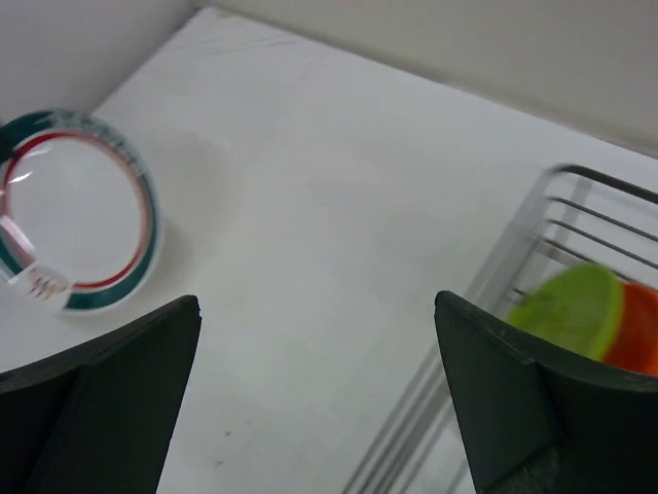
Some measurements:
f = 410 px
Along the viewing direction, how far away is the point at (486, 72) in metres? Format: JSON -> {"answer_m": 0.483}
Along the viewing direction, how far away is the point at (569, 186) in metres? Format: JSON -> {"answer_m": 0.434}
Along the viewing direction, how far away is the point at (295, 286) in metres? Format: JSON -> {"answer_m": 0.450}
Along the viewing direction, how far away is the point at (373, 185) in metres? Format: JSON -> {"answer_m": 0.486}
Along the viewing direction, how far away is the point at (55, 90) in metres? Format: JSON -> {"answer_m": 0.639}
